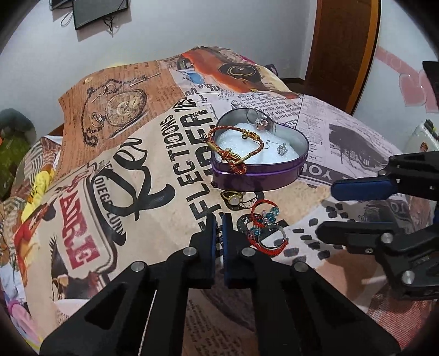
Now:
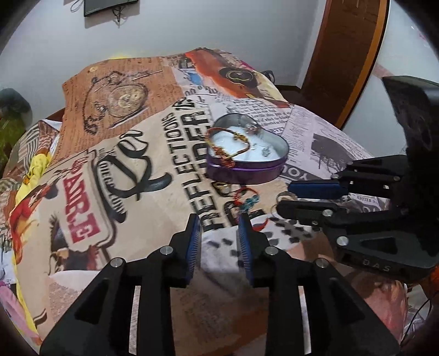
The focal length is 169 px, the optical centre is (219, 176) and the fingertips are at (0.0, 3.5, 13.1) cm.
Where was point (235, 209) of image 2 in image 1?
[251, 224]
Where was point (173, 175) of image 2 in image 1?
[176, 188]
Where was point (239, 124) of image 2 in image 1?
[247, 120]
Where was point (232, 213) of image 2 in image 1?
[248, 229]
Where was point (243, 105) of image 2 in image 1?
[249, 99]
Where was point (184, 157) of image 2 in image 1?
[187, 163]
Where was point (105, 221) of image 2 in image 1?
[104, 244]
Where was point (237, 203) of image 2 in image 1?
[254, 216]
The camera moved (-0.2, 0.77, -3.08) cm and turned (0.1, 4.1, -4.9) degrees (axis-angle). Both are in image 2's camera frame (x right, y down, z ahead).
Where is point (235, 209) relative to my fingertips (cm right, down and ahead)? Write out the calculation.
Same point in image 1: (251, 224)
Lens distortion: too large to triangulate
Estimated depth ≈ 16.3 cm
Right of the camera = (x − centre x) × depth ÷ focal length = (235 − 219) × 16.3 ÷ 169 = 1.5 cm
Down from the camera = (y − centre y) × depth ÷ focal length = (209 − 176) × 16.3 ÷ 169 = 3.2 cm
Offset = (right, down, depth) − fingertips = (1.5, 3.2, 16.3) − (0.0, 3.5, 13.1) = (1.5, -0.3, 3.2) cm
Would the fingertips close on that exact spot? no
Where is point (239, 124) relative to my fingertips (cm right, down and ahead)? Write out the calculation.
Same point in image 1: (247, 120)
Lens distortion: small
Without the rotation = (247, 120) rotated by (-0.1, -4.1, 4.9) degrees = (239, 123)
Parallax in y = 123 − 124 = -1 px, too small to triangulate
Estimated depth ≈ 23.0 cm
Right of the camera ≈ 2.8 cm
Down from the camera ≈ -7.4 cm
Offset = (right, down, depth) − fingertips = (2.8, -7.4, 23.0) − (0.0, 3.5, 13.1) = (2.8, -10.9, 9.9) cm
Would the fingertips close on that exact spot? no
